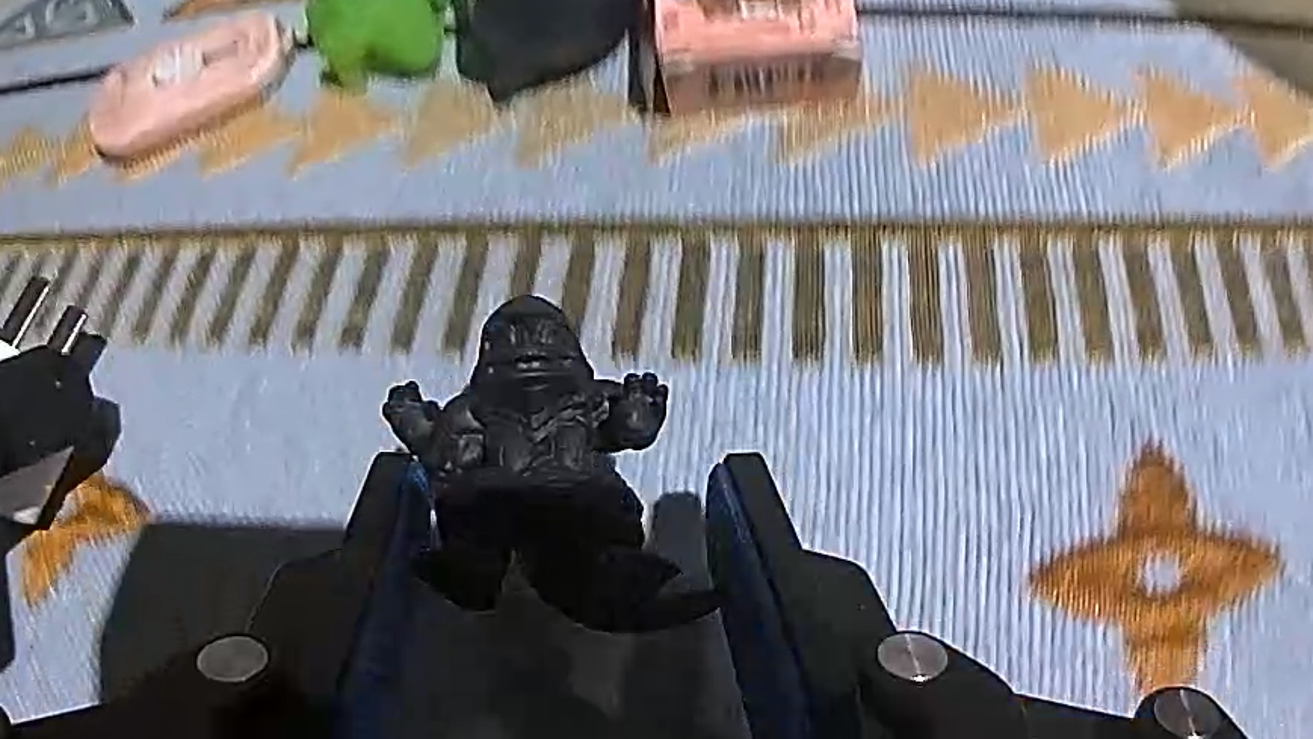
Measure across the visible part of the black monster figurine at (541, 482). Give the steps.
Actual size ≈ 4.6 cm
Opposite edges: (502, 303), (573, 622)
Size in the image = √((573 - 502)² + (622 - 303)²) = 327 px
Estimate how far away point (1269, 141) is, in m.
0.156
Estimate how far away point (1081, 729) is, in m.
0.064
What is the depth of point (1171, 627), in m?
0.112
